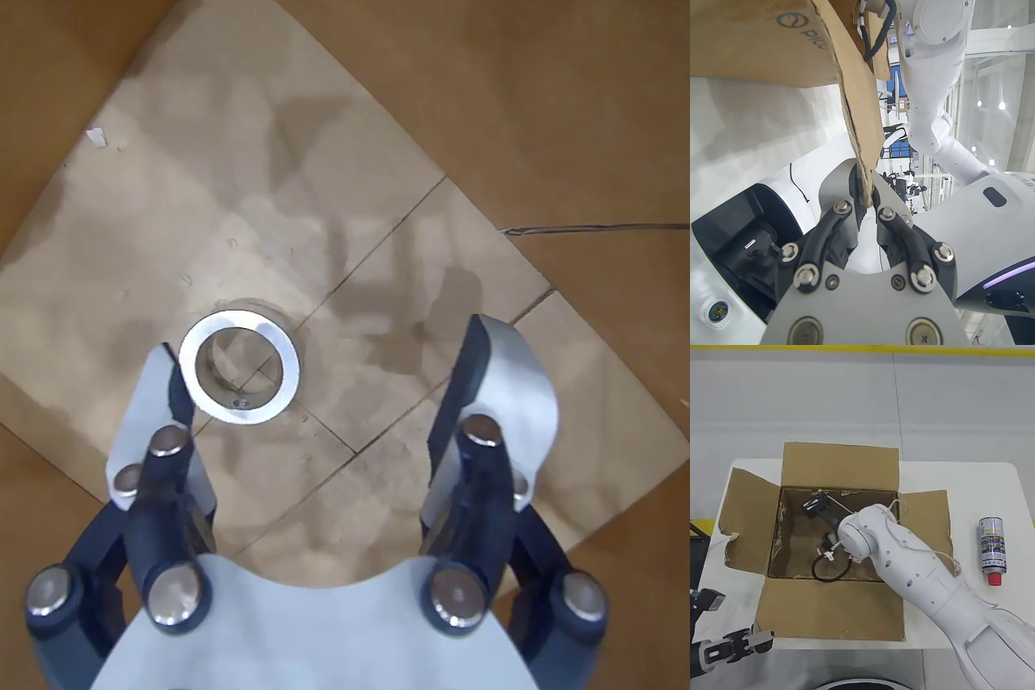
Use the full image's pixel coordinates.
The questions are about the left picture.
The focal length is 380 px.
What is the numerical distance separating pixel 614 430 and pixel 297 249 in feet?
0.541

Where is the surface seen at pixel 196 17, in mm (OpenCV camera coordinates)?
(-58, -126, 133)

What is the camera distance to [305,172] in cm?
15.0

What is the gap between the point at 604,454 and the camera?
0.181m

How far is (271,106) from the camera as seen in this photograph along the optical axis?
0.143 metres

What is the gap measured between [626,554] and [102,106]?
30.1 centimetres

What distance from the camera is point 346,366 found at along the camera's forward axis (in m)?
0.176

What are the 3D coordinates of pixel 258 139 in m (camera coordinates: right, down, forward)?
(-0.035, -0.082, 0.147)

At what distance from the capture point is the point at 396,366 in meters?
0.174

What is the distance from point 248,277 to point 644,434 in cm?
19.4

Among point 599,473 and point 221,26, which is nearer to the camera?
point 221,26

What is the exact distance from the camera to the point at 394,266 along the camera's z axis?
0.161m

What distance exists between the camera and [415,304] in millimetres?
165

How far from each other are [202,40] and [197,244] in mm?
81

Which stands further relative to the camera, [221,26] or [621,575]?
[621,575]

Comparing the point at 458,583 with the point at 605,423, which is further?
the point at 605,423

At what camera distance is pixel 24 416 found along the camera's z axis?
0.617ft

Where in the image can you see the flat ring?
(239, 413)
